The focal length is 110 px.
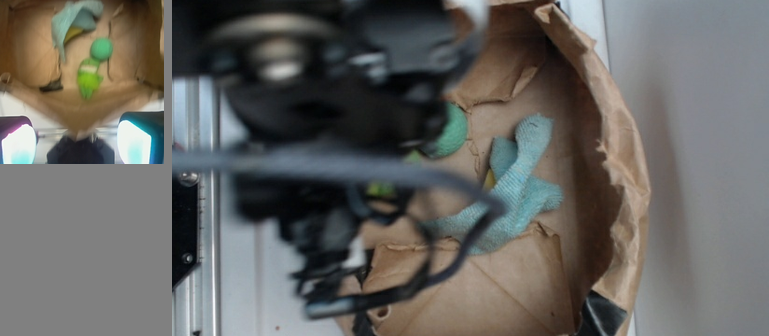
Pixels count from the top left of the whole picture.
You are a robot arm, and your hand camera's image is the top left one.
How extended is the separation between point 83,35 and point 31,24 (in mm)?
124

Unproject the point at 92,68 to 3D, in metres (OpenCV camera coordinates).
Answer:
(0.022, -0.030, 0.251)

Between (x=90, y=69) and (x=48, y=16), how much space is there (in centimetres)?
15.5

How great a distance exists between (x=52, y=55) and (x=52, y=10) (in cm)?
10.4

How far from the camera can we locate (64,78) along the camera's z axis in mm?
263

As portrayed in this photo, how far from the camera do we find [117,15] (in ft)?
0.855

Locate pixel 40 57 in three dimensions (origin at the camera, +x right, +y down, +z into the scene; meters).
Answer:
(-0.095, -0.057, 0.253)

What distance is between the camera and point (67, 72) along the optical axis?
10.34 inches

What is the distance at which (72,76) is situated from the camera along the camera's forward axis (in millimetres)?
265

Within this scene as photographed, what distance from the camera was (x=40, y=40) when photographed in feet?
0.825

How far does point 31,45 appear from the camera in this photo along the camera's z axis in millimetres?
249

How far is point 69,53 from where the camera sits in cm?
26.2

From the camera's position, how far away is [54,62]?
25.6 cm

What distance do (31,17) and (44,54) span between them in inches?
3.56
